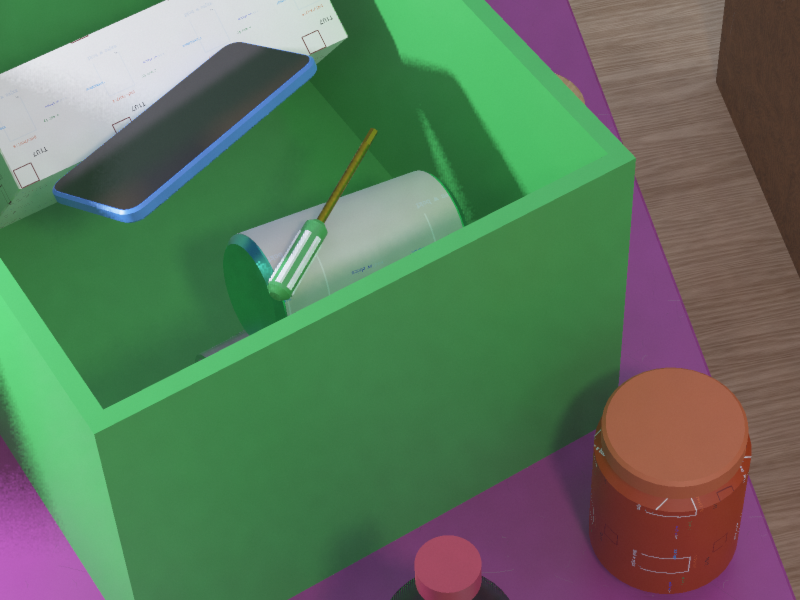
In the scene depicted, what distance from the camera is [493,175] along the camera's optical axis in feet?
4.025

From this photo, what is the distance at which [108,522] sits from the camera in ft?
3.497

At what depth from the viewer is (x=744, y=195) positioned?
2308mm

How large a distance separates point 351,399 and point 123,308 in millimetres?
269

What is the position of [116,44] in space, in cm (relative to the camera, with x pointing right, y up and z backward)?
(-15.6, 14.1, -121.3)

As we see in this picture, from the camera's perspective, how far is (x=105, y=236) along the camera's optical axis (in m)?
1.349

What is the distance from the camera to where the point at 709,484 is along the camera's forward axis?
1.105 metres

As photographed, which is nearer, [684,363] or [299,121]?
[684,363]

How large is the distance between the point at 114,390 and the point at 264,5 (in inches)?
9.38

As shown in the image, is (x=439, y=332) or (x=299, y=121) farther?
(x=299, y=121)

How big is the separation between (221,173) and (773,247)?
3.326 ft

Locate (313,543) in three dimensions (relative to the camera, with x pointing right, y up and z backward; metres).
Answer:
(-0.046, -0.129, -1.163)

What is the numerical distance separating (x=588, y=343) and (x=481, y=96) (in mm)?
145

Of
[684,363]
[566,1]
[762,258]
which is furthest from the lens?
[762,258]

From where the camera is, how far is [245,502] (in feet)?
3.606

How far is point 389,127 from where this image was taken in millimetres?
1336

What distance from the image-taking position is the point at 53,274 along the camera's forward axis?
1.332m
